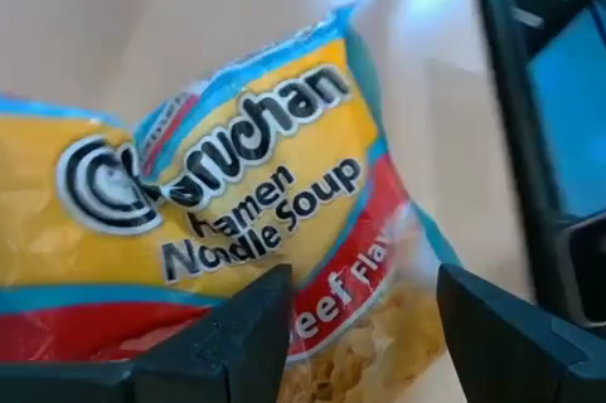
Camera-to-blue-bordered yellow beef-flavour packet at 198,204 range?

10.5 cm.

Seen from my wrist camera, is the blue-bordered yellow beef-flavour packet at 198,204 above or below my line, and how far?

2.0 cm up.

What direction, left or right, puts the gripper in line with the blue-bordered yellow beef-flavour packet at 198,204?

Left.

